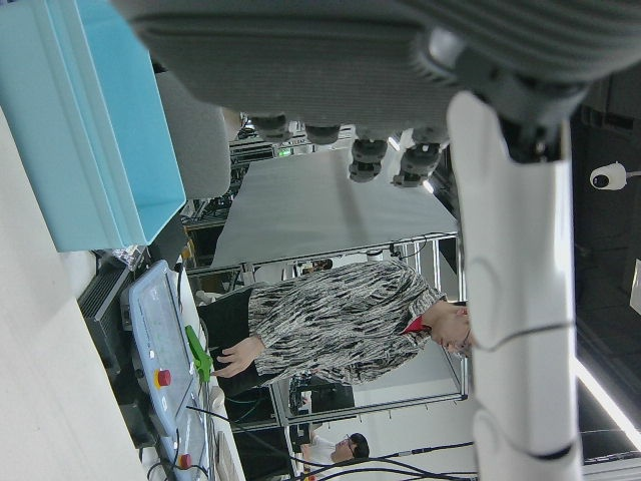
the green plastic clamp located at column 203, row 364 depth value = 47.4 inches
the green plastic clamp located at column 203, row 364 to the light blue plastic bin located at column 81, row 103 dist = 31.9 inches
